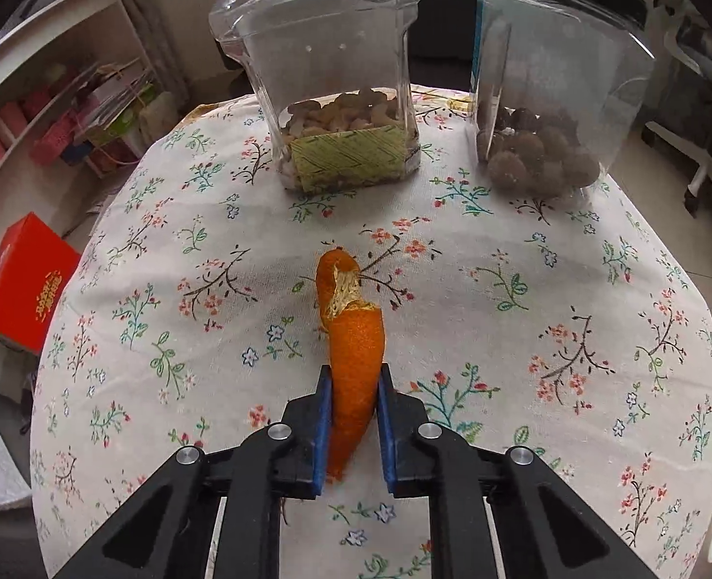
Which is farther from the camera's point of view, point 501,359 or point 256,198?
point 256,198

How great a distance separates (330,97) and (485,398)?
164 mm

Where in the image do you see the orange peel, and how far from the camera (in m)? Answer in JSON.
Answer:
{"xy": [353, 343], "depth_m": 0.110}

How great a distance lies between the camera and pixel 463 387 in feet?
0.407

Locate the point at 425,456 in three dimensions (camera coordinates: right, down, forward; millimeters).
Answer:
(19, 45, 71)

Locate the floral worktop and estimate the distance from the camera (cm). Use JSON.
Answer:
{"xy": [161, 285], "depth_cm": 17.1}

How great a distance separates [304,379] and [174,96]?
1.214 m

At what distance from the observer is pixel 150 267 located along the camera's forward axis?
0.597 feet

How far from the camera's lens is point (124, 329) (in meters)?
0.163

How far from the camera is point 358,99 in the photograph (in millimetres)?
133

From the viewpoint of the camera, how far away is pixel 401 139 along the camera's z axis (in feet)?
0.519

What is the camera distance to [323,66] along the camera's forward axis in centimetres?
11.4

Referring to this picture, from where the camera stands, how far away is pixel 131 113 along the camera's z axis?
64.6cm

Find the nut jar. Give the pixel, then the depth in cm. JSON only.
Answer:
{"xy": [336, 96], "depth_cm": 13.0}

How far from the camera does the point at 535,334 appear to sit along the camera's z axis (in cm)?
12.9

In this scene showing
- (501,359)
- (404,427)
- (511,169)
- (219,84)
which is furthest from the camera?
(219,84)

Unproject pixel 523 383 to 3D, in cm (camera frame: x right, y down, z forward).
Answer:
(7.9, 4.3, 12.0)

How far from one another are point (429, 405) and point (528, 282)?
83mm

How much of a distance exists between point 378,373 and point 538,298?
9.5 cm

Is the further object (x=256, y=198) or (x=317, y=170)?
(x=256, y=198)
